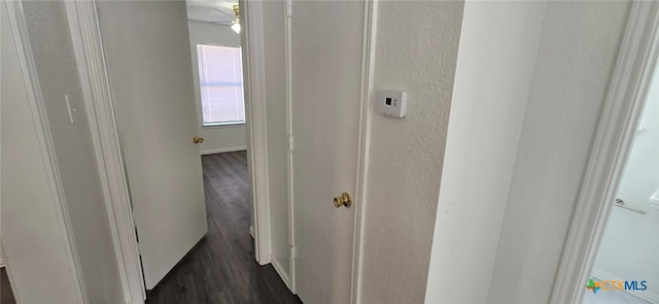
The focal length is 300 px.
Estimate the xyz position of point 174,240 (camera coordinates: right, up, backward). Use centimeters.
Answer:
(-114, -65, -220)

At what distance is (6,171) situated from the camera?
1.07m

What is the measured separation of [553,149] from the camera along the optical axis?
3.26ft

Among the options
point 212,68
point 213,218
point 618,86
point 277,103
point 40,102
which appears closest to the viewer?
point 618,86

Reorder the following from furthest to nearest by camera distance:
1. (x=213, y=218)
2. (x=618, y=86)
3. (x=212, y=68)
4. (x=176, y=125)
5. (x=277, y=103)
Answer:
(x=212, y=68), (x=213, y=218), (x=176, y=125), (x=277, y=103), (x=618, y=86)

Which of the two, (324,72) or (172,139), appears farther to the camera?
(172,139)

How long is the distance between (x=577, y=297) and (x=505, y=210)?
0.35 meters

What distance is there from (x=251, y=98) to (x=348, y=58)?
3.31 feet

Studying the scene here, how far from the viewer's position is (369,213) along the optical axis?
46.1 inches

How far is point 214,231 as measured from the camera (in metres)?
2.80

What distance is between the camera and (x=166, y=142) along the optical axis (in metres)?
2.07

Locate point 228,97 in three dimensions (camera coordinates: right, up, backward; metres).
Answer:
(-1.93, 1.04, -5.69)

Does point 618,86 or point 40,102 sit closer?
point 618,86

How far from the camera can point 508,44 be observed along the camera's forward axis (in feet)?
2.89

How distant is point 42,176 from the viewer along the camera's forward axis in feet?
3.71

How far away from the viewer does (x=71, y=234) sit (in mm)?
1253

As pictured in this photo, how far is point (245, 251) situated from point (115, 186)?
3.78ft

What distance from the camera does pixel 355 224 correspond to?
1250 millimetres

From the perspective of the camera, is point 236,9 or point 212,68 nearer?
point 236,9

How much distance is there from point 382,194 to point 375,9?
630mm

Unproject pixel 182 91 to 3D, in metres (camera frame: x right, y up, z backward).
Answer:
(-1.09, 0.45, -2.22)

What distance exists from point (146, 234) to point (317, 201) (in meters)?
1.20

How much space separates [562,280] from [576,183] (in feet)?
1.16
